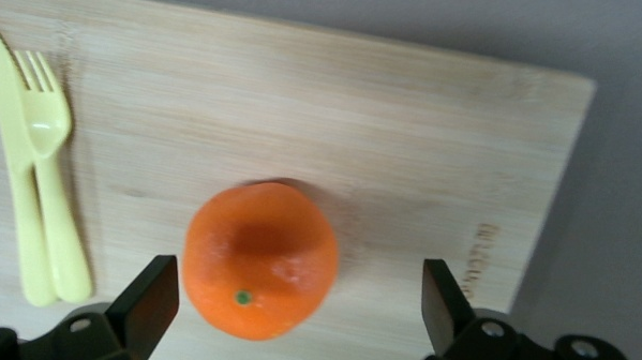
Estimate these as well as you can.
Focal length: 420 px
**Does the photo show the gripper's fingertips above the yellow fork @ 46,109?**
No.

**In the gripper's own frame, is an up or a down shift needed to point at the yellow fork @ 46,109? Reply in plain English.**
In gripper coordinates, the vertical direction toward the yellow fork @ 46,109 is up.

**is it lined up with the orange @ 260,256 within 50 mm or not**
Yes.

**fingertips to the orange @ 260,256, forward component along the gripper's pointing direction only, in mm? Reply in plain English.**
To be level with the orange @ 260,256, the gripper must still advance 18 mm.

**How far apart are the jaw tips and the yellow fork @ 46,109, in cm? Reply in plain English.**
Right now, the yellow fork @ 46,109 is 16.4 cm from the gripper tips.

